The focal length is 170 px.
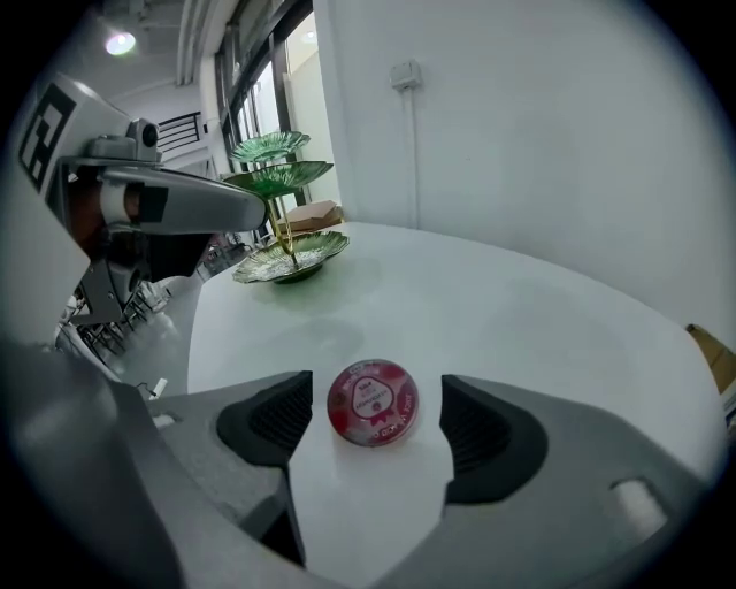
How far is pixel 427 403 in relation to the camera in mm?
127

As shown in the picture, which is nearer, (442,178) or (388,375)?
(388,375)

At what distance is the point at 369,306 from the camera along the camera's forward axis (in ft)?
0.79

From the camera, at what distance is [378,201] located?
2.094 feet

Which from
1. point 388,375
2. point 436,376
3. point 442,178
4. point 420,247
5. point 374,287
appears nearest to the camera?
point 388,375

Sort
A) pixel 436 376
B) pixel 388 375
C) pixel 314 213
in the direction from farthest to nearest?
1. pixel 314 213
2. pixel 436 376
3. pixel 388 375

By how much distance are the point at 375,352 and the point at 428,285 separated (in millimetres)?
141

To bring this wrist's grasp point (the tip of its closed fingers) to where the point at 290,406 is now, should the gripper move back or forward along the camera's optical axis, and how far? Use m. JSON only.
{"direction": "back", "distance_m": 0.042}

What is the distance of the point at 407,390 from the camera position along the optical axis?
0.12 meters

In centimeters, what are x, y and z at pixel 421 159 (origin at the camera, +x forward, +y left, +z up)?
(45.3, -15.5, 40.4)

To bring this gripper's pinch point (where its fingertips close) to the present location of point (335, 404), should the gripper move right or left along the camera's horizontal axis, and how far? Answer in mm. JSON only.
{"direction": "left", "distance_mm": 19}

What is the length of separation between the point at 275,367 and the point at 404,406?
14.6 centimetres

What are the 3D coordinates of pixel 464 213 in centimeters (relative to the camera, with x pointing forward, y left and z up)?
(45.8, -27.7, 22.7)

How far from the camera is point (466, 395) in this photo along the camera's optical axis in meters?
0.06

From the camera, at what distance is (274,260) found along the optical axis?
376 millimetres

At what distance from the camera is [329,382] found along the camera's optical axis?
0.501 ft

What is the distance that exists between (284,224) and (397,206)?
0.51m

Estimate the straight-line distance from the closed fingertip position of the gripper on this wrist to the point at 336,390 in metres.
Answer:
0.03

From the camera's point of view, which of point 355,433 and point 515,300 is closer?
point 355,433

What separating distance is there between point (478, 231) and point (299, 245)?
506mm

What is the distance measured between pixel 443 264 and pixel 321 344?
0.26m

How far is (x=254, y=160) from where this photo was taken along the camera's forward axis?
0.26 metres

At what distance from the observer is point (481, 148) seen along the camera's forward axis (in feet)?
1.09

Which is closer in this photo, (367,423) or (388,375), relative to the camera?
(367,423)

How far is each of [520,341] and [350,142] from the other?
2.610 ft

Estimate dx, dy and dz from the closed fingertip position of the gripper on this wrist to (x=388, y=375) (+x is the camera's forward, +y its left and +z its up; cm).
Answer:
(1.9, -2.0, -1.4)

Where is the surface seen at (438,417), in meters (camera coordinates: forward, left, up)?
(0.116, -0.054, -0.103)
